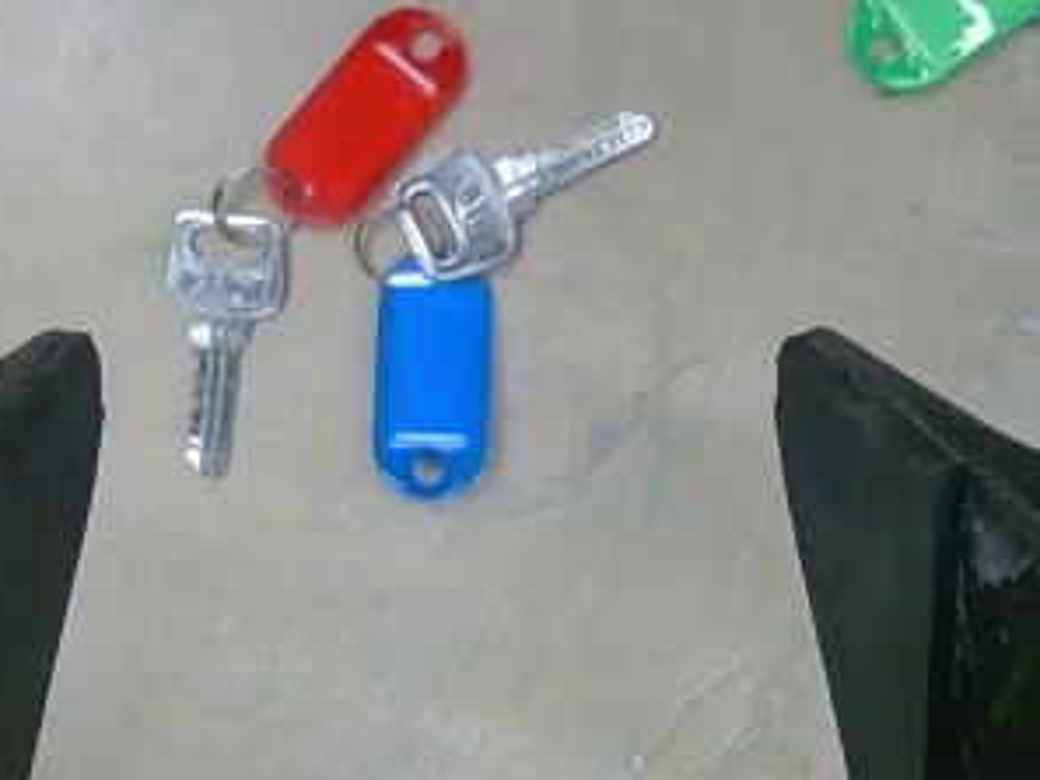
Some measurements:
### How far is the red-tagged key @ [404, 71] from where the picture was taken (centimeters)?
around 27.0 centimeters

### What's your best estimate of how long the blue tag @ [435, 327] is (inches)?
around 1.6 inches

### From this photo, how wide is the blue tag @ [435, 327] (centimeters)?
around 2.2 centimeters

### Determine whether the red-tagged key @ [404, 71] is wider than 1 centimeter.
yep

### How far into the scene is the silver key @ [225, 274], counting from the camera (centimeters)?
around 27.4 centimeters

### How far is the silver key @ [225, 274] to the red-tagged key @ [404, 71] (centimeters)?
around 5.4 centimeters

